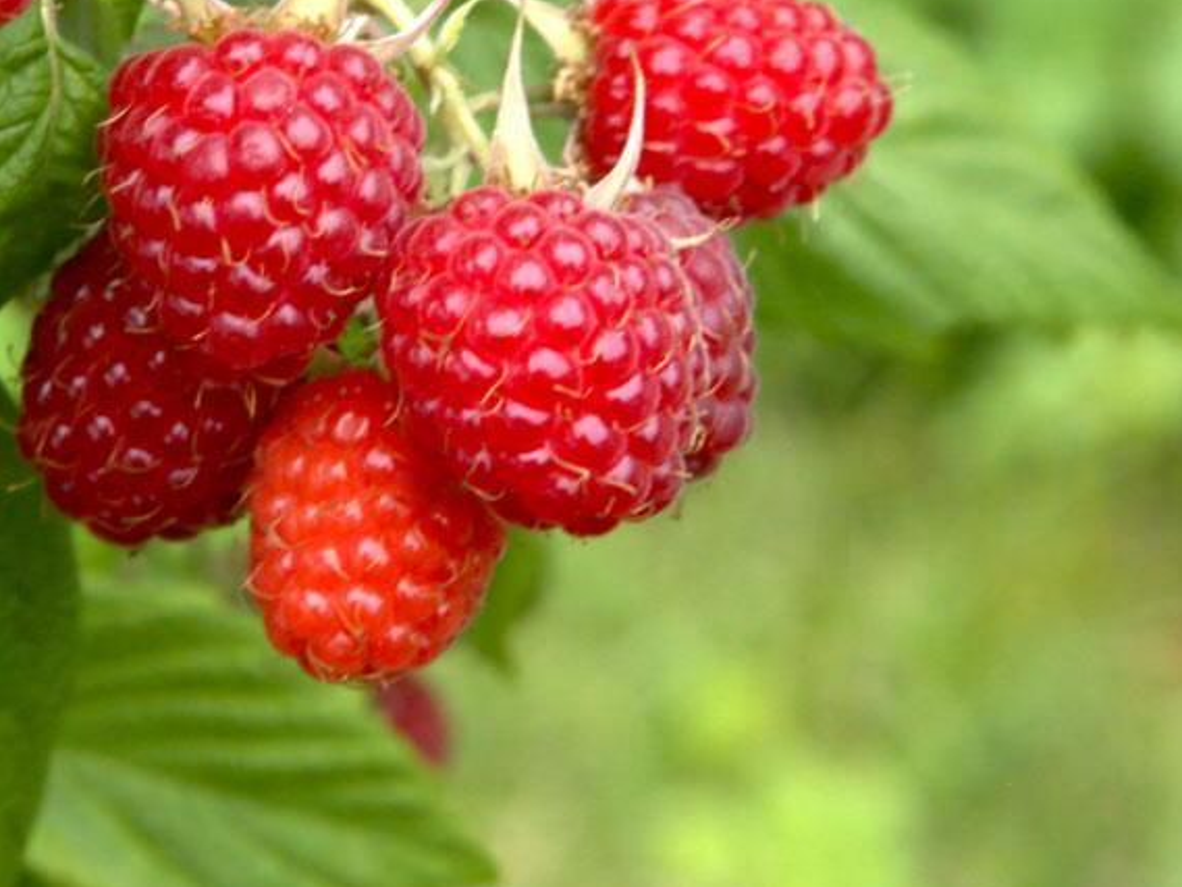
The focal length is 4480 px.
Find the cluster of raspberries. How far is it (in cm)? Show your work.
Location: (451, 289)
Edge pixels: (44, 472), (890, 96)
Apparent span = sqrt((890 - 44)^2 + (472 - 96)^2) = 926 px
True span: about 5.8 cm
Distance from the camera = focal length * true span / apparent span = 4480 * 5.8 / 926 = 28.1 cm
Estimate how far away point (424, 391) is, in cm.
27.7
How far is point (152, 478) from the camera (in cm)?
28.8
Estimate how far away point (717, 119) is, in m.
0.294
